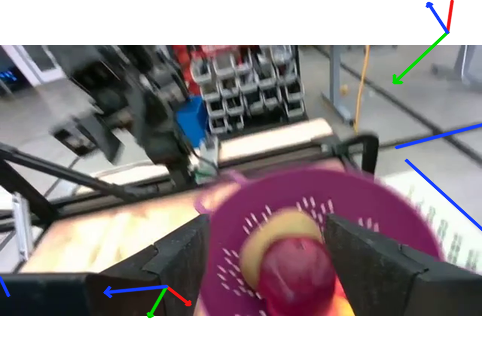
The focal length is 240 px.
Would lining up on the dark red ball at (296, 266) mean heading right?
Yes.
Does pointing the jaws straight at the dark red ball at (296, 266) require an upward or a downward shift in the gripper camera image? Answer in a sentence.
To aim directly at the dark red ball at (296, 266), the end effector must shift, in its own camera frame, down.
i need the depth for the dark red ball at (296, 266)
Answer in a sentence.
The dark red ball at (296, 266) is at a depth of 0.128 meters.
